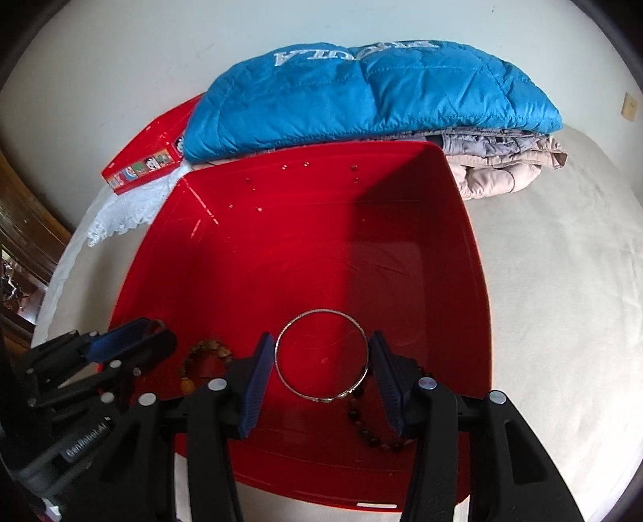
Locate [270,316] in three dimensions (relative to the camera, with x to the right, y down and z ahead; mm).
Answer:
(-41, 34, 193)

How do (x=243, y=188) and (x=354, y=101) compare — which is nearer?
(x=354, y=101)

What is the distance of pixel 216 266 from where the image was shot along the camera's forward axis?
0.232 meters

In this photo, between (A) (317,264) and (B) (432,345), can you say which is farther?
(A) (317,264)

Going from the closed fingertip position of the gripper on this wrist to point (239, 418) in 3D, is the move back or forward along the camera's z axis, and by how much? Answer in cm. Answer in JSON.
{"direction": "back", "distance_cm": 6.3}

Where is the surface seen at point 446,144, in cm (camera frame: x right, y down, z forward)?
(12.0, -12.5, 19.3)

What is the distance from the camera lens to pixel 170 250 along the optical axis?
0.212 m

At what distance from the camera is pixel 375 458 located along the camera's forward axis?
124 mm

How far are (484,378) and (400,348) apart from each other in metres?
0.077

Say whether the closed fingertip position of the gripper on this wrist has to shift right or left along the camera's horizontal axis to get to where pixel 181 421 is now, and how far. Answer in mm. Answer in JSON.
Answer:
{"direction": "left", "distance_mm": 48}

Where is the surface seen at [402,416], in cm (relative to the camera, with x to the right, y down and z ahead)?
(2.6, 4.6, 6.7)

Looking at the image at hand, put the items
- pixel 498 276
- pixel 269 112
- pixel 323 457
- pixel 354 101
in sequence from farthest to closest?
pixel 269 112
pixel 354 101
pixel 498 276
pixel 323 457

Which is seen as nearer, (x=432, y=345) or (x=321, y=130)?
(x=432, y=345)

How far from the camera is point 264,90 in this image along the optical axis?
0.217 m

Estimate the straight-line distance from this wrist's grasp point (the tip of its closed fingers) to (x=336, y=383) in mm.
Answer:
48

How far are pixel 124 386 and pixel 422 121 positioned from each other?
295 mm

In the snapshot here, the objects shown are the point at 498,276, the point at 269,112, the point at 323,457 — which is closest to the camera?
the point at 323,457

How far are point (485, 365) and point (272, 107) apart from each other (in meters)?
0.281

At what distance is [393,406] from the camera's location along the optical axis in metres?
0.076

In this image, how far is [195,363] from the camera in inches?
7.00

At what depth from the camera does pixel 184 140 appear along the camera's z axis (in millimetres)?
251

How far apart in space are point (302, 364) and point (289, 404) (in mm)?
31

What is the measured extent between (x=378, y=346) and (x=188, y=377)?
16.1 centimetres

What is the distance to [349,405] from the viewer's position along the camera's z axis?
147 millimetres

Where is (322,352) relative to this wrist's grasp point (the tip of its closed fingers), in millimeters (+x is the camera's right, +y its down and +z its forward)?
(0, 20, 41)

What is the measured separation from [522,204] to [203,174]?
13.35 inches

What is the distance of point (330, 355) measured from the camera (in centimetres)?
16.8
